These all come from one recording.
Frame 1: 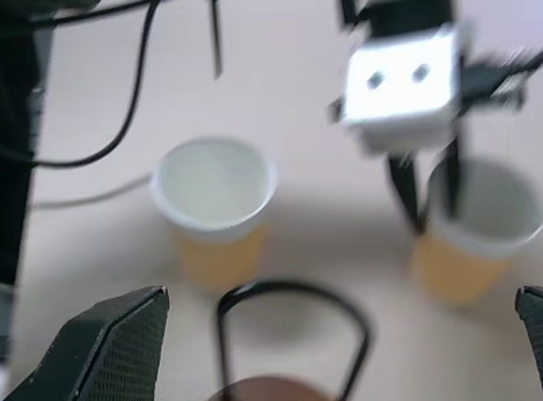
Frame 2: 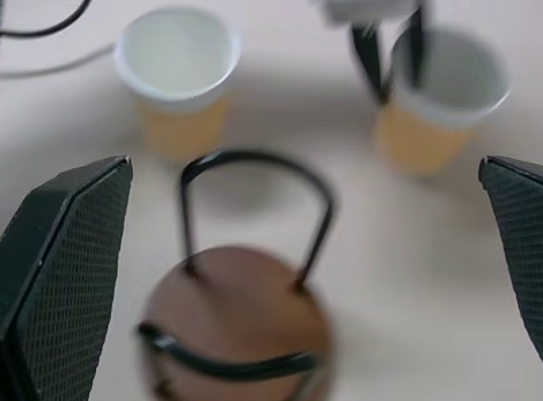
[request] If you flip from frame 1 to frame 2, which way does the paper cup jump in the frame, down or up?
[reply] up
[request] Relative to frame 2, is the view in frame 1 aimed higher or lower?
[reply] higher
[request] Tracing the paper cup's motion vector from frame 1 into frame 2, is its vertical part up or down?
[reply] up
